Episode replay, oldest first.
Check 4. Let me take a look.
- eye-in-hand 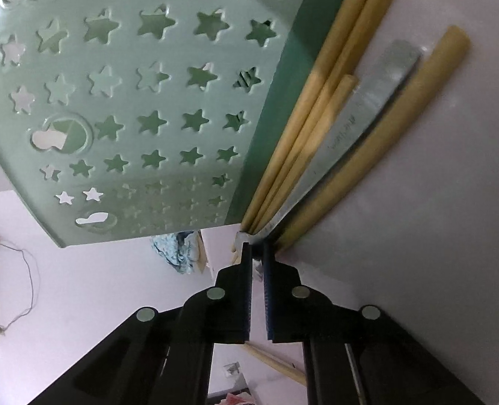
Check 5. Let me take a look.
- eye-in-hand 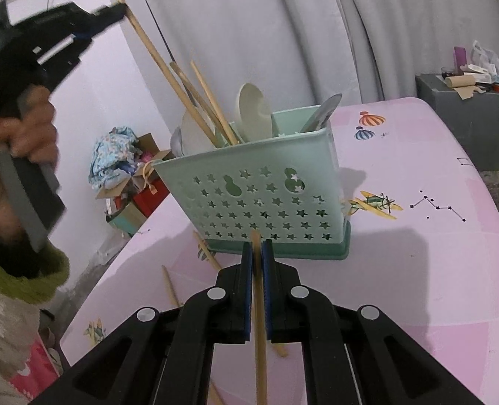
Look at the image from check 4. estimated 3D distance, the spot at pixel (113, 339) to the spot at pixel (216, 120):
0.086 m
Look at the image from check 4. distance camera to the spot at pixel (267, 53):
0.064 m
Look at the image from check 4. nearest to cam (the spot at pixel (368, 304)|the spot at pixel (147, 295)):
The spot at pixel (368, 304)
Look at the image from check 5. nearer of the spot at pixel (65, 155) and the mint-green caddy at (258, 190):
The mint-green caddy at (258, 190)
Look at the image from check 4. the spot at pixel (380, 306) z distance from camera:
0.066 m
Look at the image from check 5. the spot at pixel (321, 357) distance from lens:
0.049 m
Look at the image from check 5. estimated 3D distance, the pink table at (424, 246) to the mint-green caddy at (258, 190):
0.179 m
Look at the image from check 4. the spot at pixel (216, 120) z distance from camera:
0.081 m
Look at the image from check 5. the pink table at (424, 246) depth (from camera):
0.177 m
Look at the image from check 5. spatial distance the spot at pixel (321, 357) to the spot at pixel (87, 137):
1.706 m
